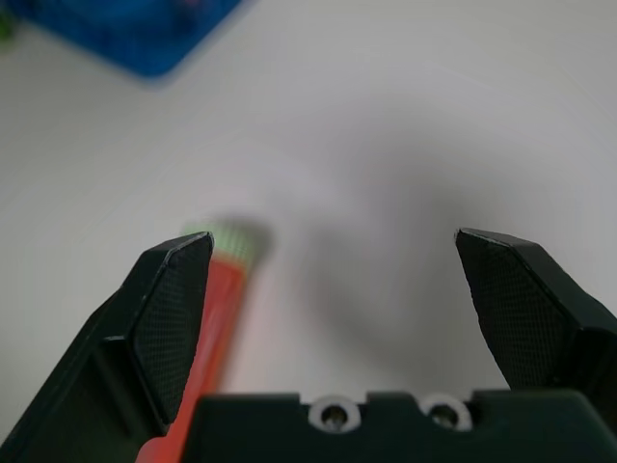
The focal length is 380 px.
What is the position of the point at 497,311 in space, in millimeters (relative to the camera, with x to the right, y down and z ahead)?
(41, 17, 81)

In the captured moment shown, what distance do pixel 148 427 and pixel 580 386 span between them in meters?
0.074

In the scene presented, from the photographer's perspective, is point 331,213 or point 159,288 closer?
point 159,288

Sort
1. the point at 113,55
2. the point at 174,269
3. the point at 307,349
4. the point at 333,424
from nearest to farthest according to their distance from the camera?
the point at 333,424, the point at 174,269, the point at 307,349, the point at 113,55

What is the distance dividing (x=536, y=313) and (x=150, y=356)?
6.8cm

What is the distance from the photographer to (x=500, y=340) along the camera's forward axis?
0.261 feet

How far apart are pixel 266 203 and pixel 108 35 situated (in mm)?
148

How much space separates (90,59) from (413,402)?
27.2 centimetres

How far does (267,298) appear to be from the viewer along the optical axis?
0.167 metres

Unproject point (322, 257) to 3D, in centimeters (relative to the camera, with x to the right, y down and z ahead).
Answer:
(0.8, 1.2, 17.3)

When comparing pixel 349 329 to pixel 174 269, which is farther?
pixel 349 329

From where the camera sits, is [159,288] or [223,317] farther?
[223,317]

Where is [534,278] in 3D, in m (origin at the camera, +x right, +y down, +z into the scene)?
(0.042, 0.009, 0.068)

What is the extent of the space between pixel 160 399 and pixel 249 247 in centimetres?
11.2

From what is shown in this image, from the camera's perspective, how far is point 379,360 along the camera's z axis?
150 mm

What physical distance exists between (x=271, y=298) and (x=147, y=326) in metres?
0.104

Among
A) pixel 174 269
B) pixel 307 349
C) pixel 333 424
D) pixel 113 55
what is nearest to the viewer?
pixel 333 424

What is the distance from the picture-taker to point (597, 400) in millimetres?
62

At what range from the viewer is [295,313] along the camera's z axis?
0.163 meters

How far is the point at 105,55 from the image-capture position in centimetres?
23.5

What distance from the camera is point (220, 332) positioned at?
0.513ft

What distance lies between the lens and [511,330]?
2.98 inches

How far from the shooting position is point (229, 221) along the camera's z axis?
0.598 ft
